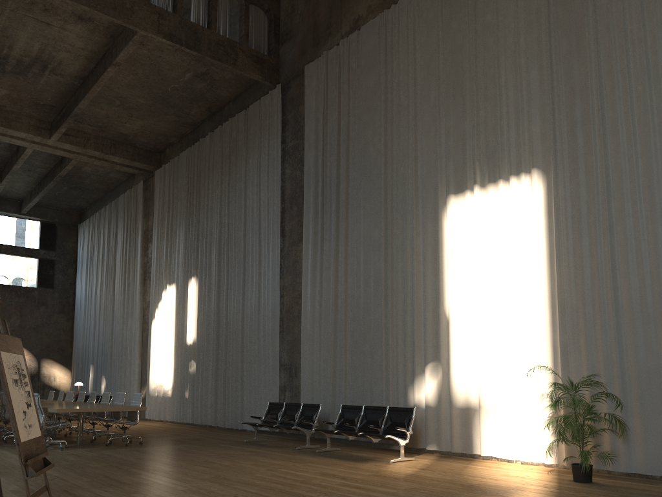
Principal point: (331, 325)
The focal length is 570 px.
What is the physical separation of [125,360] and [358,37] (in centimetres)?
1410

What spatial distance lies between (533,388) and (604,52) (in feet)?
15.8

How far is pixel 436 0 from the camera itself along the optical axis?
34.1ft

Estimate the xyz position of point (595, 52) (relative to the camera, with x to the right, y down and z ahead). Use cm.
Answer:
(370, -382, 797)

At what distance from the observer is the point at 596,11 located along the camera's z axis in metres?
8.04

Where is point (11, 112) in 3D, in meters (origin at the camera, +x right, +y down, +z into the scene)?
(-9.63, -6.43, 17.15)

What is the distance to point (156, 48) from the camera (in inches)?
547

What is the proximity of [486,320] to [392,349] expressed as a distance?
2.07 meters

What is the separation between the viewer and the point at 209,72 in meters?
15.0

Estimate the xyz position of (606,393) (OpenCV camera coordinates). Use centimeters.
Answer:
(339, 83, 700)

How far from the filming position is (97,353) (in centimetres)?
2328

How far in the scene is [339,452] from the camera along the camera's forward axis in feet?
33.3

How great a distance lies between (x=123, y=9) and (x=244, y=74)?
9.88 feet

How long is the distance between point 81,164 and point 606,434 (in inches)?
795

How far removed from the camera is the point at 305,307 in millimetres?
12747

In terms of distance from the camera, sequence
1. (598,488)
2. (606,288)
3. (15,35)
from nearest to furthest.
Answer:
(598,488)
(606,288)
(15,35)

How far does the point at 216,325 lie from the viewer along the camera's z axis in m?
15.7

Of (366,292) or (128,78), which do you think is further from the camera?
(128,78)

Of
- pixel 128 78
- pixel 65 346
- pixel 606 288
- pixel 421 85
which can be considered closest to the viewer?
pixel 606 288

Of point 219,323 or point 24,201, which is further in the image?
point 24,201

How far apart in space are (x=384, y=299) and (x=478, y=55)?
448 centimetres

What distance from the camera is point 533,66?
874 cm
